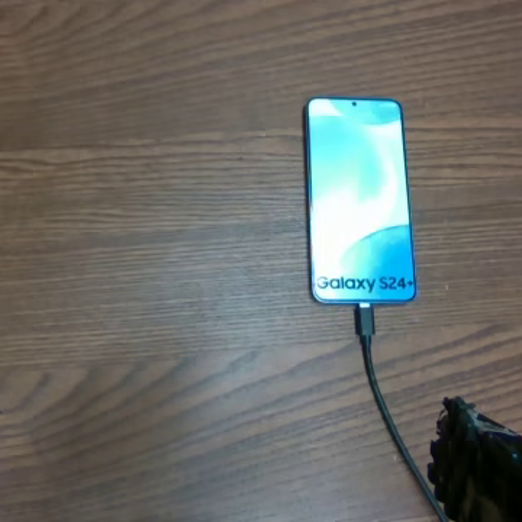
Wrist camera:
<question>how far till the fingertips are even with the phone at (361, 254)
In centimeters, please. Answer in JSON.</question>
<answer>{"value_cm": 24}</answer>
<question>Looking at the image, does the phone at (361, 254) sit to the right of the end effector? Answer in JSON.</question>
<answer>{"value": true}</answer>
